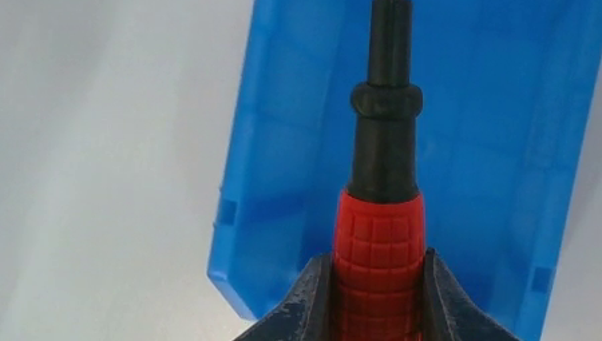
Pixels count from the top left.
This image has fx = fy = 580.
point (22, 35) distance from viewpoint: 16.9 in.
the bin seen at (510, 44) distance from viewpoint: 13.2 in.
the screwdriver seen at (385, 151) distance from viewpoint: 4.9 in.
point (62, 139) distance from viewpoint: 16.6 in.
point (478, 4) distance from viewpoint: 13.4 in.
